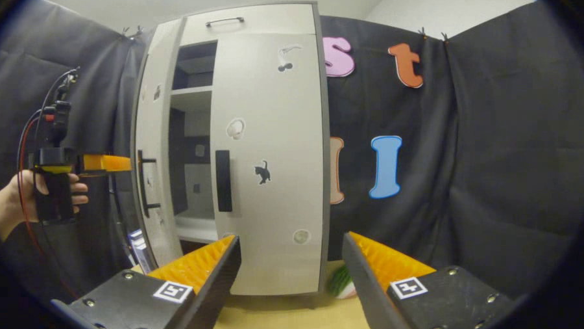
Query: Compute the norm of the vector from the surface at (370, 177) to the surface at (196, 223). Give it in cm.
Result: I'd say 71.9 centimeters.
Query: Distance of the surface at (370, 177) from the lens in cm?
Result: Roughly 86.5 centimeters from the viewpoint.
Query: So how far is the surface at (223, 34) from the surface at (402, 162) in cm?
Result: It comes to 90.4 centimeters.
